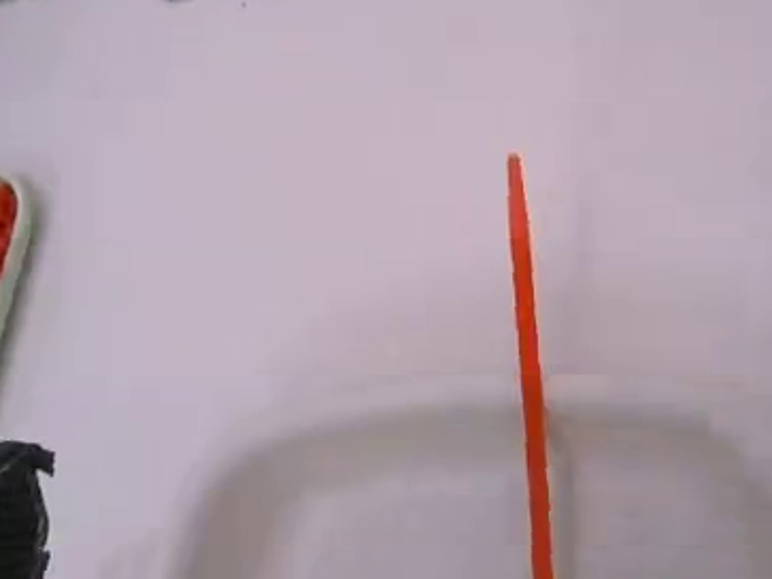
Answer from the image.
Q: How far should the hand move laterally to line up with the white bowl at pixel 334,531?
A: 3.7 cm to the left
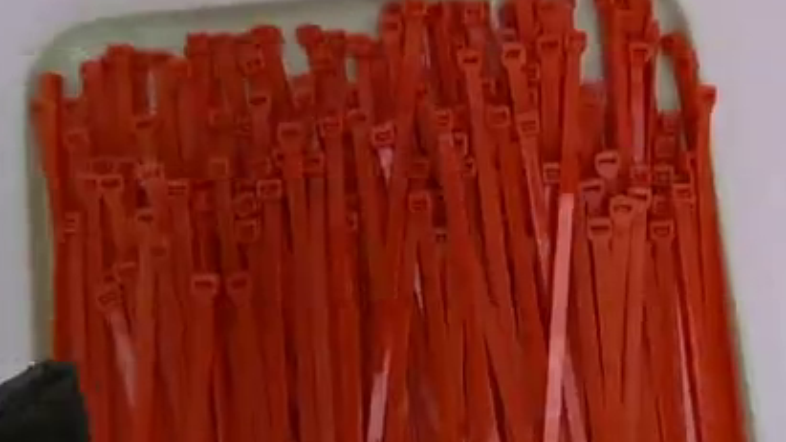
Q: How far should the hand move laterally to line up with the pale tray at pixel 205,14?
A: 9.7 cm to the left
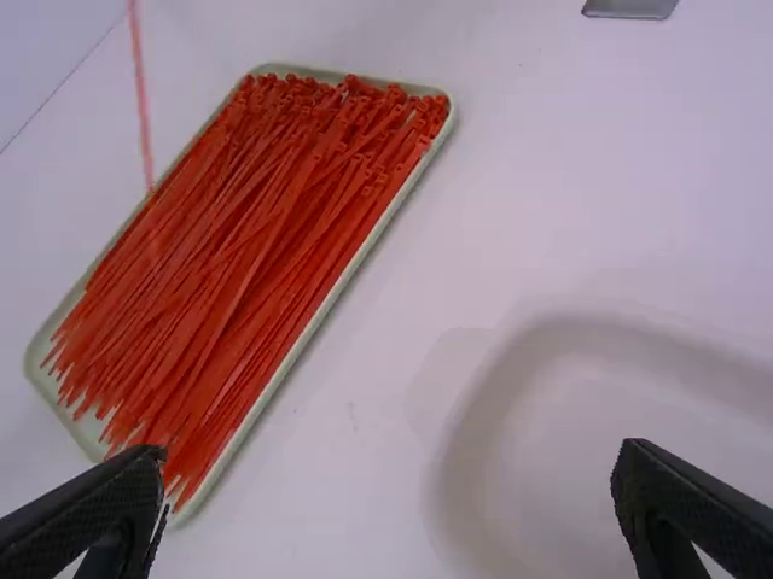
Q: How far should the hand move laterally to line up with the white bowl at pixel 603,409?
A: 10.6 cm to the right
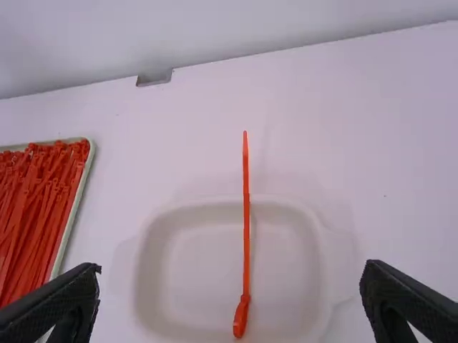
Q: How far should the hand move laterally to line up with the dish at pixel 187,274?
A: 4.9 cm to the left
